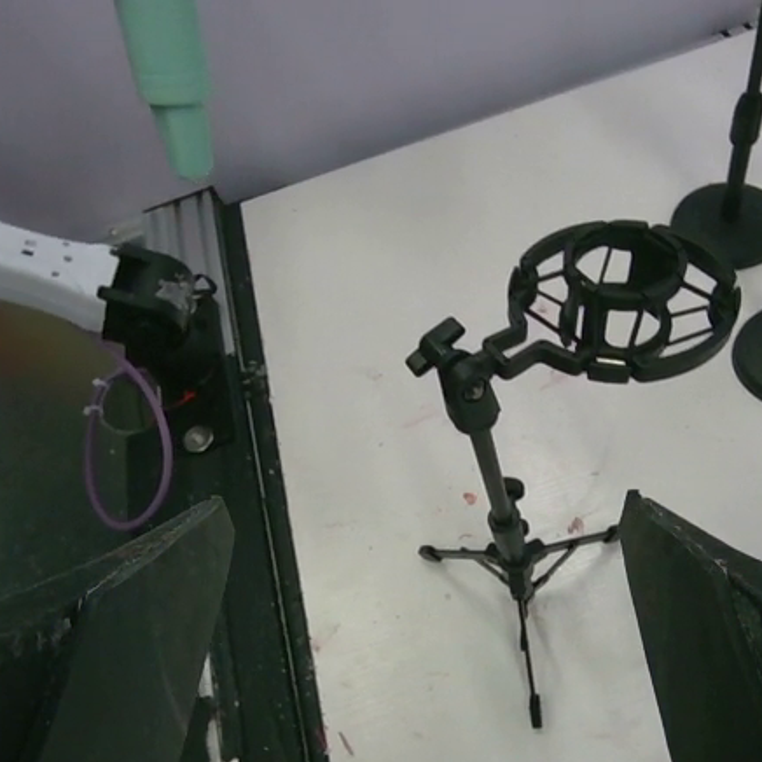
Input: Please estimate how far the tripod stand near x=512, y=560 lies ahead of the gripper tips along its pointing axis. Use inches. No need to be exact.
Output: Roughly 5 in.
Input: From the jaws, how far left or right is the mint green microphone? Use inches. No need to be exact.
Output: Left: 4 in.
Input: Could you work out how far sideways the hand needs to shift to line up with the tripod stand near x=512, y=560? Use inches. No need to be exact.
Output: Right: 2 in.
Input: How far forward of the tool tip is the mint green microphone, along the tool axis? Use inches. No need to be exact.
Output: Roughly 9 in.
